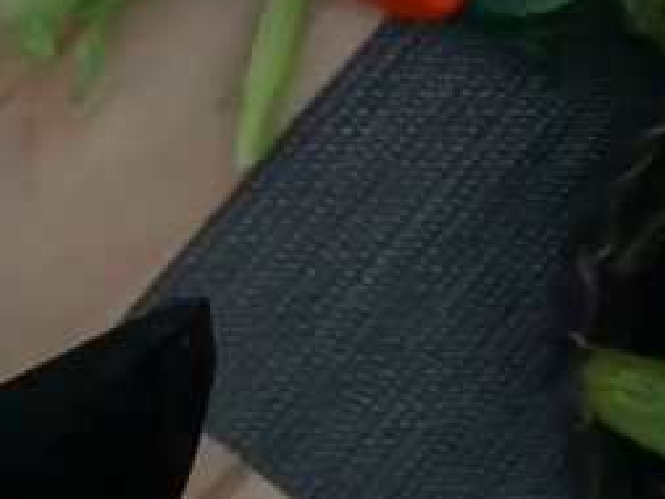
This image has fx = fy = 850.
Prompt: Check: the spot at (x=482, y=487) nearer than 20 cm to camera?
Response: no

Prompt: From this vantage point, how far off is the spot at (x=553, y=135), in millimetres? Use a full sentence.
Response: The depth of the spot at (x=553, y=135) is 378 mm.

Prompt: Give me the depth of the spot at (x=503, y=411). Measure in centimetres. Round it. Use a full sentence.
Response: Measured from the camera, the spot at (x=503, y=411) is 40 cm away.

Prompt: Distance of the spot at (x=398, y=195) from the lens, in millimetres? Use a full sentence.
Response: Relative to the camera, the spot at (x=398, y=195) sits at a depth of 379 mm.

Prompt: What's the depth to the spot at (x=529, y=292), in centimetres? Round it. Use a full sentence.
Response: The camera sees the spot at (x=529, y=292) at a depth of 39 cm.

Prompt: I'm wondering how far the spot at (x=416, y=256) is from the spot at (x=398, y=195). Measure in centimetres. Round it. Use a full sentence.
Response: Measured point to point, the spot at (x=398, y=195) and the spot at (x=416, y=256) are 3 cm apart.

